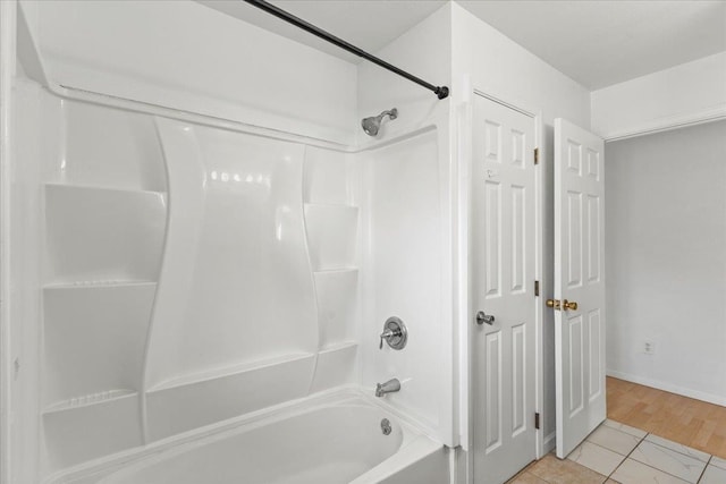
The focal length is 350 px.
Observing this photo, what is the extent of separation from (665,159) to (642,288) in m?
1.20

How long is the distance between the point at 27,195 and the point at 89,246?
0.27 meters

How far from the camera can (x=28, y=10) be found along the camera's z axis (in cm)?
112

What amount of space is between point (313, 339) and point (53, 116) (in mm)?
1512

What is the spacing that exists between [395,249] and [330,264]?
0.40 meters

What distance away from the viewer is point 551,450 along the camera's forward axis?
218 cm

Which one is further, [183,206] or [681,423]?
[681,423]

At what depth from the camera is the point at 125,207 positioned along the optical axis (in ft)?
4.75

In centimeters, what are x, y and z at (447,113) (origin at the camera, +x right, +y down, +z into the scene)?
(40, -61, 166)

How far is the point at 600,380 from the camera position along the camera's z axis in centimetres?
246

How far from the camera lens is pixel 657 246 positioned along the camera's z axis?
321 centimetres

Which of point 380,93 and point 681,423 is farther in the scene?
point 681,423

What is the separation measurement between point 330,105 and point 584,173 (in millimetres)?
1712

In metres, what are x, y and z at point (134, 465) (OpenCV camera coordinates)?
(-0.94, 0.92, 1.43)

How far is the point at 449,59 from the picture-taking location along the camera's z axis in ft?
5.48

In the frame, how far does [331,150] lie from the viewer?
2.11 m

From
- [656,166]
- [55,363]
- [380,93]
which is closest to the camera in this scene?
[55,363]

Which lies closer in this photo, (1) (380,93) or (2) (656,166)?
(1) (380,93)

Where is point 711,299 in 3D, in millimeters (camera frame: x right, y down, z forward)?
(2919, 484, 2912)

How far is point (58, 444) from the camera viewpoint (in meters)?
1.33

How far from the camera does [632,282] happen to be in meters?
3.37

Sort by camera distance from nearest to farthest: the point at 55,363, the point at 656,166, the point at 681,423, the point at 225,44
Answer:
the point at 55,363
the point at 225,44
the point at 681,423
the point at 656,166

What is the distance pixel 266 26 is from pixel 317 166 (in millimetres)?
762
